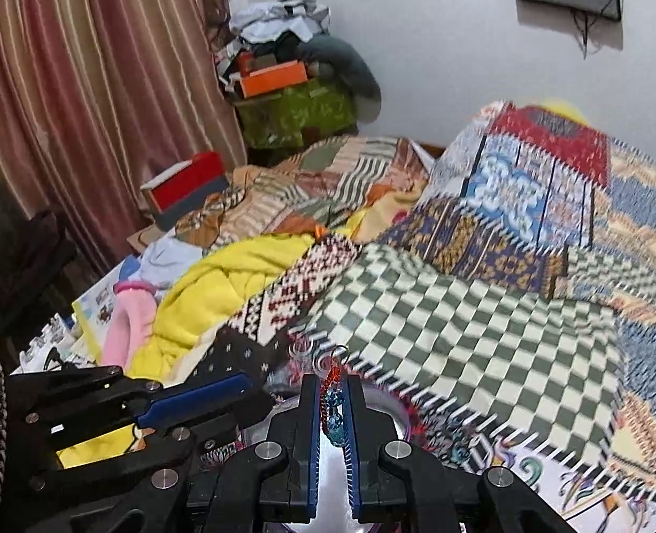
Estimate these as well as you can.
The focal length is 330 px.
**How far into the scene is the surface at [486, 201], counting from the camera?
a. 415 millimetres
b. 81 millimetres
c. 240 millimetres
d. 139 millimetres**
a

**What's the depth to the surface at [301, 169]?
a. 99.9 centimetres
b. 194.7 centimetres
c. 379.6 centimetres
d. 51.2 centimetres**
a

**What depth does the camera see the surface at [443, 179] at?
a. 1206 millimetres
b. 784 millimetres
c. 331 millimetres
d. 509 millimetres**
d

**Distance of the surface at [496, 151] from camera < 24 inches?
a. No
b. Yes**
b

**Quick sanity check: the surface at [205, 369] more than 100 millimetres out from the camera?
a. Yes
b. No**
a

